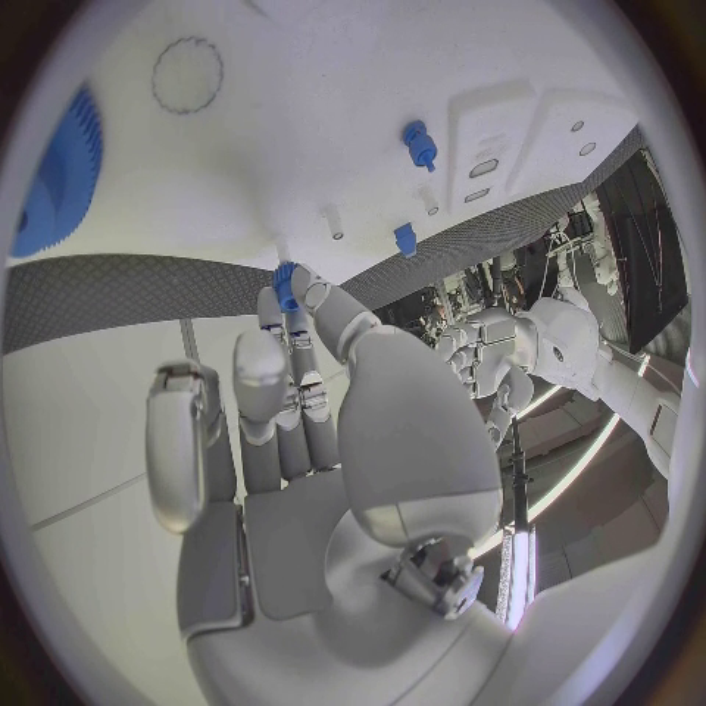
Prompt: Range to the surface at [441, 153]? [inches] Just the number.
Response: 3.7

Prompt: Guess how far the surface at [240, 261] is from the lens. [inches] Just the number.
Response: 5.6

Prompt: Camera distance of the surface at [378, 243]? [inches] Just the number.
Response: 8.2

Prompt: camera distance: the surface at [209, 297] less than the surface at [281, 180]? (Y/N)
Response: N

